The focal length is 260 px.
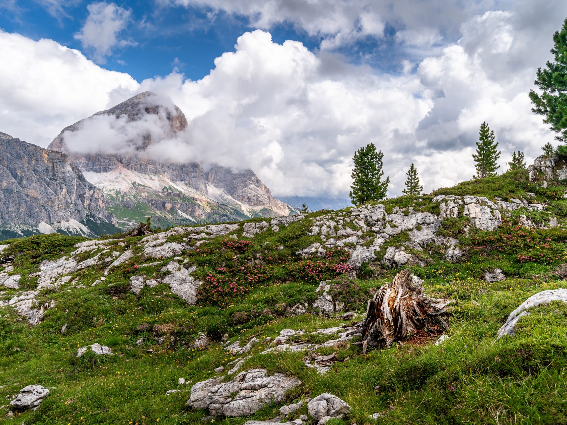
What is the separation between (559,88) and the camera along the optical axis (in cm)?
3167

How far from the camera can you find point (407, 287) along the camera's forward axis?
10717mm

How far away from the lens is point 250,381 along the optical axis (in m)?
8.37

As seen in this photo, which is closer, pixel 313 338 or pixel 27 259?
pixel 313 338

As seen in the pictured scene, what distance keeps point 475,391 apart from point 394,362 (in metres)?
2.55

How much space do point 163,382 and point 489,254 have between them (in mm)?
25279

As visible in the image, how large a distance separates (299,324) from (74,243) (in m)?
29.0

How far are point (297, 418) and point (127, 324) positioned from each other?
14.2 metres

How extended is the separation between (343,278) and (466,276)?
30.7 ft

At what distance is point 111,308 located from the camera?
1779 centimetres

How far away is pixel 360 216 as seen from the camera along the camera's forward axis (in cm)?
3004

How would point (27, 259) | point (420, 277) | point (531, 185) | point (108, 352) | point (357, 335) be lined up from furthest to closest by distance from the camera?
point (531, 185)
point (27, 259)
point (420, 277)
point (108, 352)
point (357, 335)

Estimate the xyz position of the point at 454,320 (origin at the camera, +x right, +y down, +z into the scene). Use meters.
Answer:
(5.87, 3.70, 8.82)

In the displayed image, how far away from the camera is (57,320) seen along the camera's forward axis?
55.0 ft

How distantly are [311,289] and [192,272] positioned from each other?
33.7 ft

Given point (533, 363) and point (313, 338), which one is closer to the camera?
point (533, 363)

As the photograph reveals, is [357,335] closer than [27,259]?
Yes

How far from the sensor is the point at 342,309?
17.4m

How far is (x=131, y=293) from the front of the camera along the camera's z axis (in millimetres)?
19864

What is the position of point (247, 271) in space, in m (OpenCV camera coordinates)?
(-3.14, 5.20, 23.09)

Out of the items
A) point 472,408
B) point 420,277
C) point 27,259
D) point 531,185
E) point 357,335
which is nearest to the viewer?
point 472,408

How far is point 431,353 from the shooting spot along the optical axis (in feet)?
21.8

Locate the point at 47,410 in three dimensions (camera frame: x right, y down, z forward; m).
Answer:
(-8.46, 7.11, 9.47)
